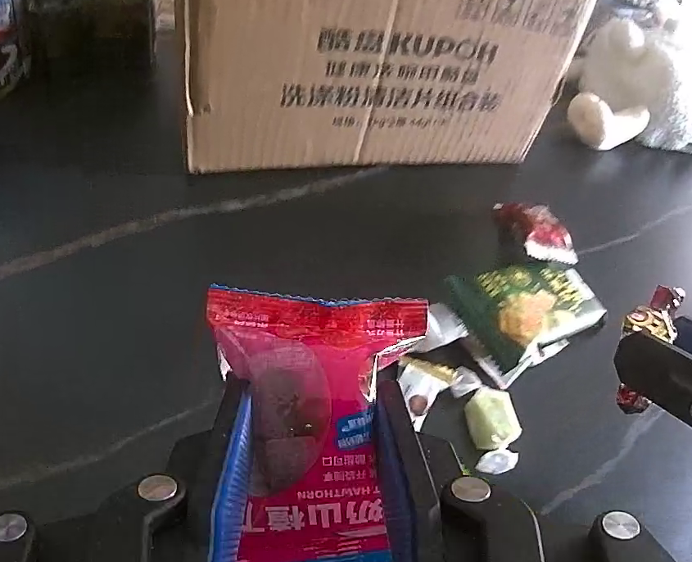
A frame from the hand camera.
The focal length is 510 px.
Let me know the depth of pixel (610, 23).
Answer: 38.9 cm
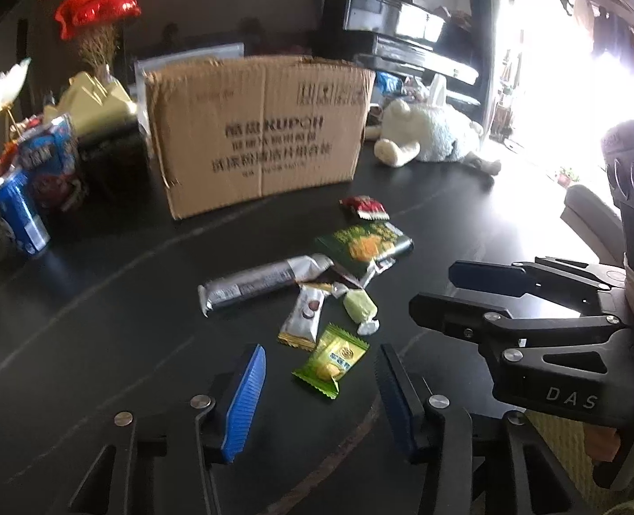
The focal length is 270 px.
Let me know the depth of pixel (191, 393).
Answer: 14.7 cm
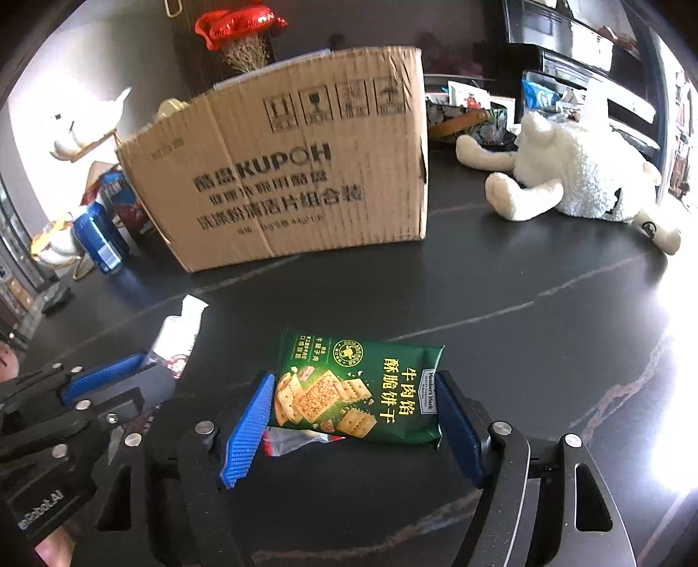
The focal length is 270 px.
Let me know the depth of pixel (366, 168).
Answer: 16.2 cm
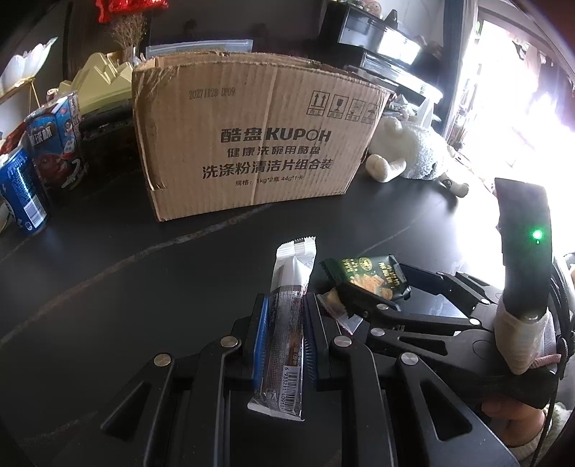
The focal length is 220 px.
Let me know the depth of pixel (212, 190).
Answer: 19.6 cm
